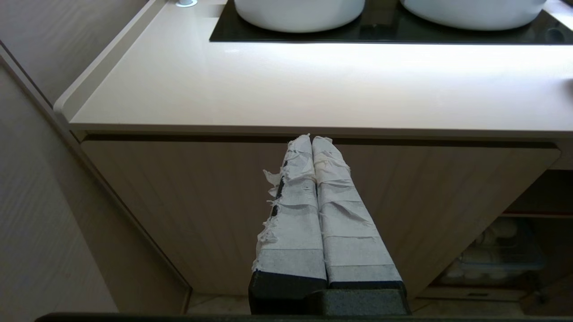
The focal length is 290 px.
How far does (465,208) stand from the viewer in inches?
23.65

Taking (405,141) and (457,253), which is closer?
(405,141)

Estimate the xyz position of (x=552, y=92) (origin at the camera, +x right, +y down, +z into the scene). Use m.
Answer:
(0.465, -0.127, 0.505)

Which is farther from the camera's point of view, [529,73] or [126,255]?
[126,255]

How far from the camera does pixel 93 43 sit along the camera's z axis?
0.61 m

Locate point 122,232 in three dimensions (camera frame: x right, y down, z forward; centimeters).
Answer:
(-42.6, 17.6, 75.4)

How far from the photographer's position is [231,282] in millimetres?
1040

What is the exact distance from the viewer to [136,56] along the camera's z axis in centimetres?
61.6

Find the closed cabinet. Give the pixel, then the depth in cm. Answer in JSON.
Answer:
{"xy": [179, 201], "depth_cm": 63.8}

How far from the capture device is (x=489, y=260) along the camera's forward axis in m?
0.97

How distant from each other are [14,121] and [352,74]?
1.878ft

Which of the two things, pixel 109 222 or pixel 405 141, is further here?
pixel 109 222

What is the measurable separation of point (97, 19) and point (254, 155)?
47.8 cm

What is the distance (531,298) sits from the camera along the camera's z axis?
3.316 ft

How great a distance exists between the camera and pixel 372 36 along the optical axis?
653 millimetres

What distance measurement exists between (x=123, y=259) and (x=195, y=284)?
0.40 m

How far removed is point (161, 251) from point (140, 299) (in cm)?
14.6

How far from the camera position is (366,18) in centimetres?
71.7
